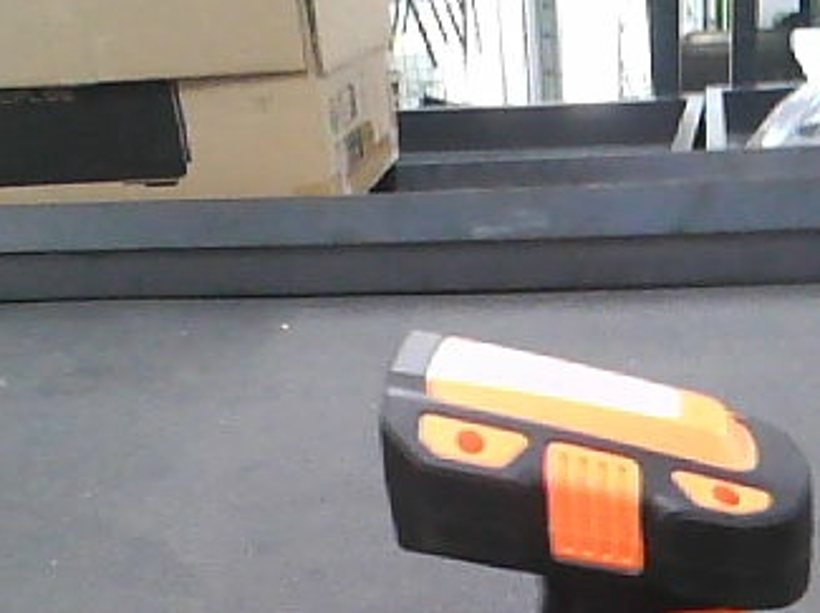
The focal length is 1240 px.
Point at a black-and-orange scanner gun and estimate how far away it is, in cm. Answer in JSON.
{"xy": [659, 508], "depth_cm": 26.7}
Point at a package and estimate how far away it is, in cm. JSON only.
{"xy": [177, 41], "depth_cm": 92.9}
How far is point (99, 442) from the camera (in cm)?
73.2
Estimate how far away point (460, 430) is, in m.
0.27
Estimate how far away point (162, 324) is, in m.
0.93
